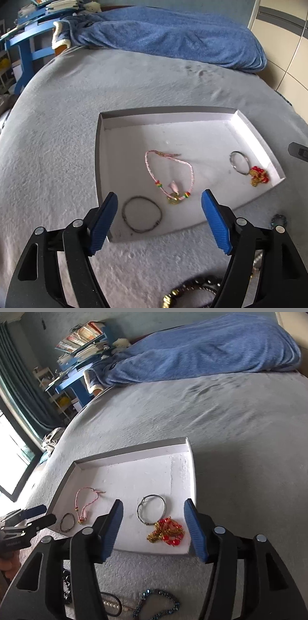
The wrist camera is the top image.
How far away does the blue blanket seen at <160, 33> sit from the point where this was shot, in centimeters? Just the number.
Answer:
60.8
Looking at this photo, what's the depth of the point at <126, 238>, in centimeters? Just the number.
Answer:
14.3
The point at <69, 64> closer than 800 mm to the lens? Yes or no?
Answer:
Yes
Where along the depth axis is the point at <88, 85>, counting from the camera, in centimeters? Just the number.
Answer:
34.1
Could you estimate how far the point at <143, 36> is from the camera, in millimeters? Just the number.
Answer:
619
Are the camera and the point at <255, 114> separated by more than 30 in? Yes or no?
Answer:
No
